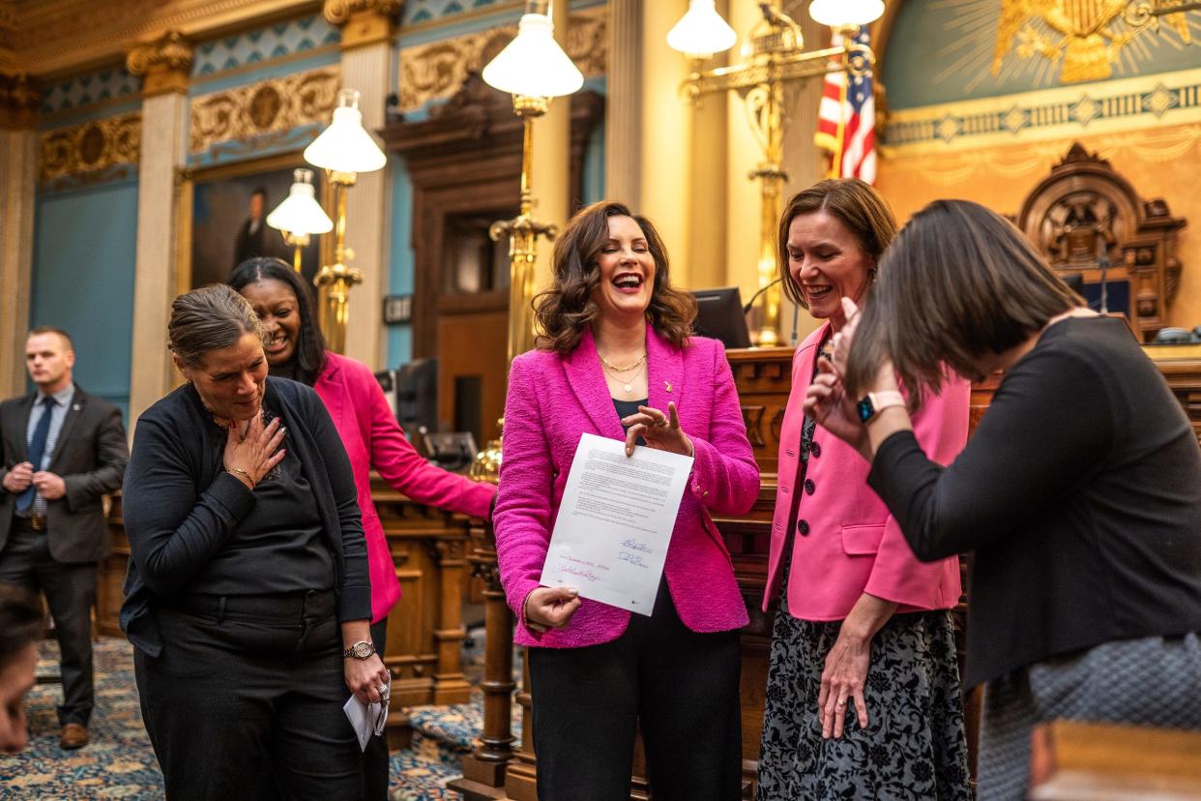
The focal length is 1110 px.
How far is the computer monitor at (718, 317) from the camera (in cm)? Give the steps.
Edge pixels: (725, 287), (725, 348)
Real size ≈ 18.5 cm
Size in the image = 348 − 287 = 61 px
Depth = focal length × real size ÷ size in the image = 1110 × 18.5 ÷ 61 = 336.6 cm
